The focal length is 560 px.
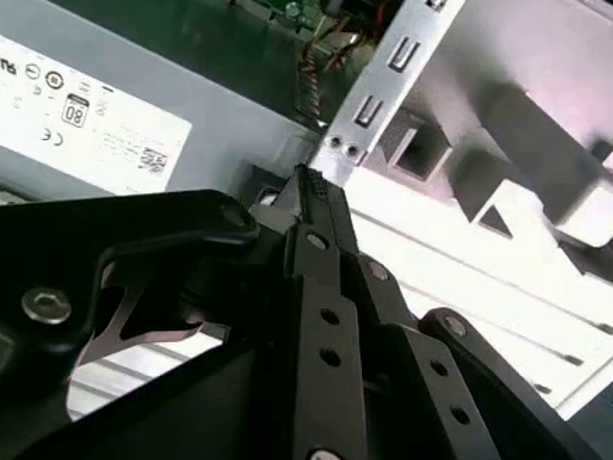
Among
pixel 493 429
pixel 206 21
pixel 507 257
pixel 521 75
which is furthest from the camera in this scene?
pixel 507 257

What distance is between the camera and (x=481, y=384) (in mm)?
111

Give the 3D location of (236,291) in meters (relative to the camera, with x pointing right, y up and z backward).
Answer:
(-0.015, -0.013, -0.115)

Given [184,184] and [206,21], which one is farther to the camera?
[206,21]

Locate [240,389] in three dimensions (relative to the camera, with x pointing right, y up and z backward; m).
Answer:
(-0.010, -0.023, -0.081)

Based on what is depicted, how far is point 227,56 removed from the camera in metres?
0.237

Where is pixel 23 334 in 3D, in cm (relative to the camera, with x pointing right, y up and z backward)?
(-3.6, -1.3, -6.8)

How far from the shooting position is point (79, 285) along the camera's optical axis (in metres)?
0.080

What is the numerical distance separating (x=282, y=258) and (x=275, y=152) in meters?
0.102

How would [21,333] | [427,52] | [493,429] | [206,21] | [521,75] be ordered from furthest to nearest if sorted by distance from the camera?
[521,75]
[206,21]
[427,52]
[493,429]
[21,333]

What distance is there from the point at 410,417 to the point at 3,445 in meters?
0.059

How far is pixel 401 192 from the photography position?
1.320 ft

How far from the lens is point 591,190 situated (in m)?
0.241

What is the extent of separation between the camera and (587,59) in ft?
1.150

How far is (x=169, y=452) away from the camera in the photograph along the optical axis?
0.215 ft

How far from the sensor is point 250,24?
308 mm

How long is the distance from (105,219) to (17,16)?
0.136 m

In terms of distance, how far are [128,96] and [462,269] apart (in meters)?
0.311

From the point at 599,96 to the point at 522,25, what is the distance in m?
0.071

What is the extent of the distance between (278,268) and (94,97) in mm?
128

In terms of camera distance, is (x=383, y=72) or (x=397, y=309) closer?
(x=397, y=309)

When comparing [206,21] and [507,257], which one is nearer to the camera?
[206,21]

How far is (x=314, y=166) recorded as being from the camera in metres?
0.205
